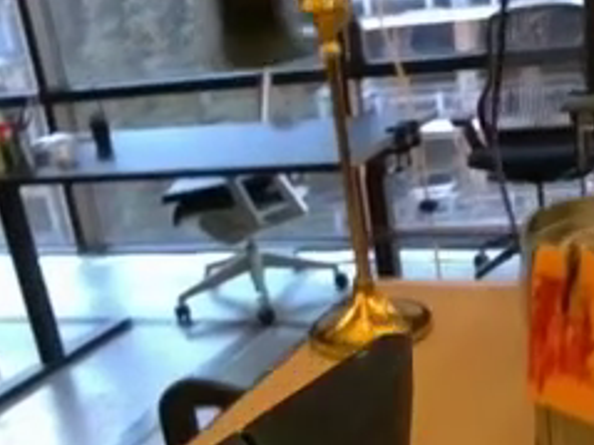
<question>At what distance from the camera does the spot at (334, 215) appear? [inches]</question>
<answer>140.8 in.</answer>
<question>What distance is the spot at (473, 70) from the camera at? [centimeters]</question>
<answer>343.7 cm.</answer>
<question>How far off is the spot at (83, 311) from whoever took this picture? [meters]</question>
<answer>3.709 m.</answer>
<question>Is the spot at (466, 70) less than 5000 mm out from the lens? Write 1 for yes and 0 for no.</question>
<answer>1</answer>
